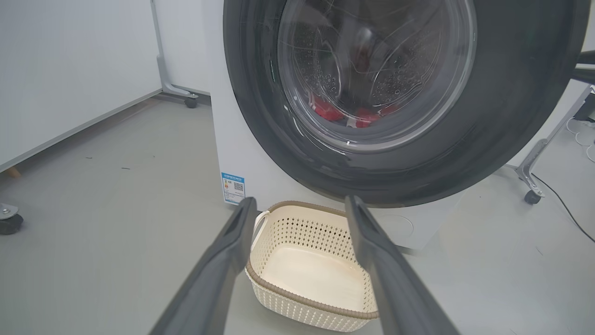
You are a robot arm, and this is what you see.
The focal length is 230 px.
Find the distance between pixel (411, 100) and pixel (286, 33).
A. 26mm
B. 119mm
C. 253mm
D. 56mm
C.
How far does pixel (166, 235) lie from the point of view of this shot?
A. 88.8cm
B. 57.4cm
B.
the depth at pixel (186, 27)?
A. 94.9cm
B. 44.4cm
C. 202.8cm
A.
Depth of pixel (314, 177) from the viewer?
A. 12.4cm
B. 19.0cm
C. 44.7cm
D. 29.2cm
C.
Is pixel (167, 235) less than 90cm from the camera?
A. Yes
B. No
A.
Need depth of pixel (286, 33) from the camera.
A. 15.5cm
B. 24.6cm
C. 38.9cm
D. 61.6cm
C.
